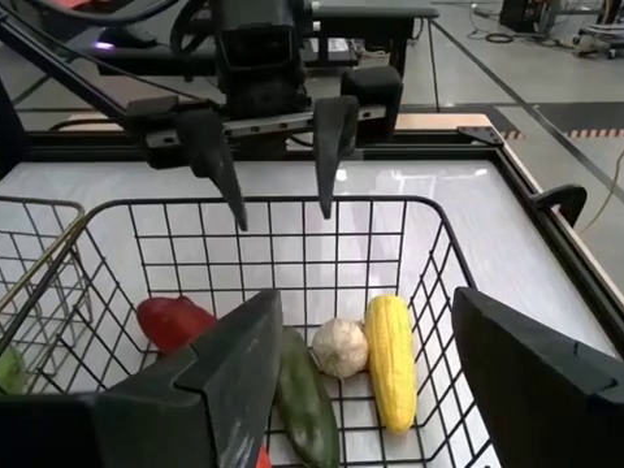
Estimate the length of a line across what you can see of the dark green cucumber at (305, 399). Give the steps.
Physical size ≈ 3.7 cm
Edge pixels: (279, 410), (326, 391)
Size in the image = √((326 - 279)² + (410 - 391)²) = 51 px
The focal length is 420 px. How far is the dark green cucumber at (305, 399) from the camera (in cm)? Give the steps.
Depth = focal length · physical size / size in the image = 420 · 3.7 / 51 = 30.5 cm
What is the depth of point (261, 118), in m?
0.300
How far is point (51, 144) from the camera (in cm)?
64.2
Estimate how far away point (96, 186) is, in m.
0.581
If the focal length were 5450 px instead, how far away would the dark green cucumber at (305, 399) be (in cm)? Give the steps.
Depth = focal length · physical size / size in the image = 5450 · 3.7 / 51 = 395.4 cm
